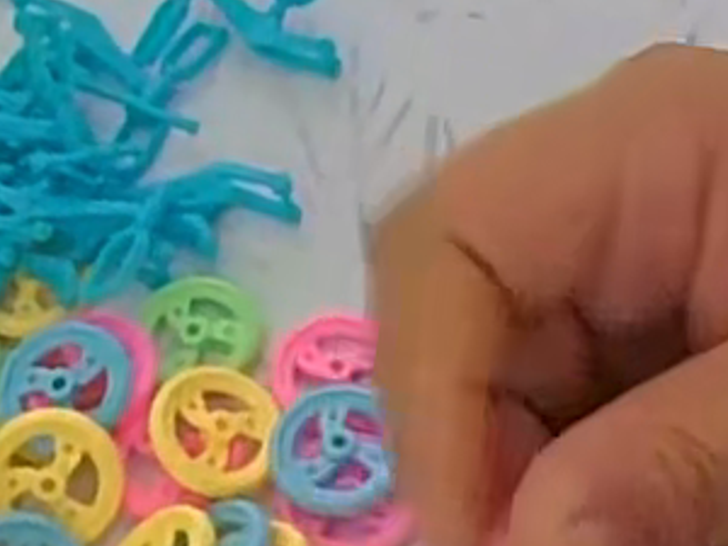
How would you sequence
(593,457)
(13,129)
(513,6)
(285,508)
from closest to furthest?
(593,457)
(285,508)
(13,129)
(513,6)

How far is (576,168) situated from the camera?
0.194 metres

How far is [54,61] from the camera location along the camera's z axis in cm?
38.1

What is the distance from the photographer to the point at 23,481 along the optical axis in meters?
0.318

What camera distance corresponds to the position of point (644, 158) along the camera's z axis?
191 millimetres

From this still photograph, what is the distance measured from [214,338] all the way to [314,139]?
6.2cm

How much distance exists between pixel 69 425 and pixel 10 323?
4.4cm

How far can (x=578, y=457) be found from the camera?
0.591ft

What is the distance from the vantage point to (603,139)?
0.194 metres

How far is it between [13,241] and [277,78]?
0.085 metres

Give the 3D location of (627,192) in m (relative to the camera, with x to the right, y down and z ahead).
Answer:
(0.034, -0.010, 0.191)

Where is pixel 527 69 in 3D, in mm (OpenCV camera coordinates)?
(44, -55, 399)

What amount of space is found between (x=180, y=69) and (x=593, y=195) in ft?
0.710

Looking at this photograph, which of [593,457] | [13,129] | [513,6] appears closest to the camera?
[593,457]

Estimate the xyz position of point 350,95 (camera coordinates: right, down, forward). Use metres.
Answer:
(-0.003, -0.046, 0.388)

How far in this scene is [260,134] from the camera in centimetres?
38.0

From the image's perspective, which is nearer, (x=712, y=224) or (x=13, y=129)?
(x=712, y=224)

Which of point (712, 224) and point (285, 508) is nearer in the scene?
point (712, 224)

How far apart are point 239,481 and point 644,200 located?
0.151 meters

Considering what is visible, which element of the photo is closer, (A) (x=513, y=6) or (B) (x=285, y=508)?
(B) (x=285, y=508)

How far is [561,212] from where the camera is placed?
7.59 inches

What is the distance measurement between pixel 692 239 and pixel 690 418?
2.4 cm

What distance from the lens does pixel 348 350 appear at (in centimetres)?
33.9
